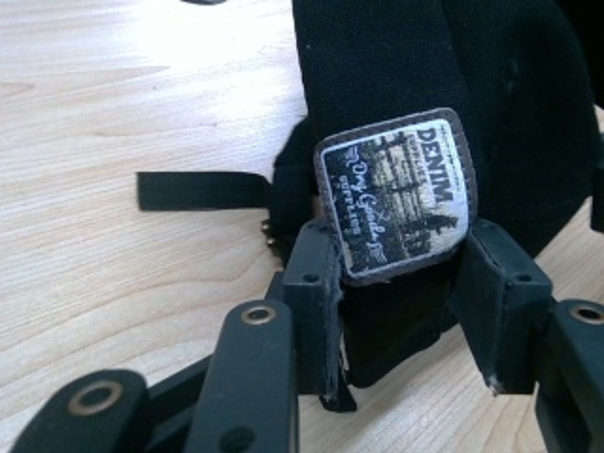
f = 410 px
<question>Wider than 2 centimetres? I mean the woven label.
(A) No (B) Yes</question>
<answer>B</answer>
